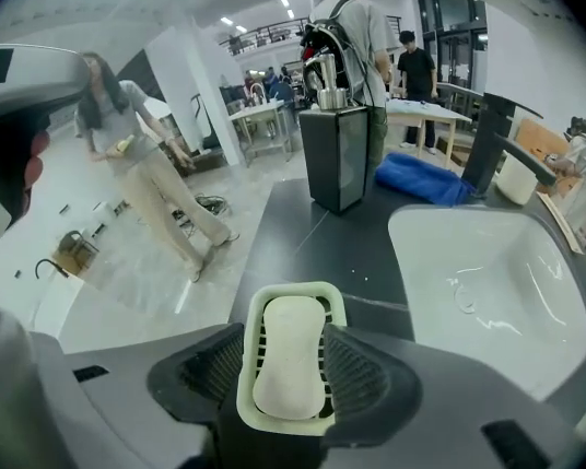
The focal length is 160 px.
As seen in the photo, which lies farther from the camera: the spot at pixel (127, 258) or the spot at pixel (326, 133)?

the spot at pixel (127, 258)

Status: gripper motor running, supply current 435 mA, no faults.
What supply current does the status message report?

435 mA

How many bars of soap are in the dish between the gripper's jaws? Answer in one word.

One

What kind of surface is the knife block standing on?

A dark countertop

What distance separates the dark worktop located at (332, 249) from the camera?

approximately 0.208 m

Say whether the spot at pixel (396, 210) is located less than 0.41 m from the camera that shot this. (yes/no)

yes

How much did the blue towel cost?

I can't tell the towel's price from the photo.

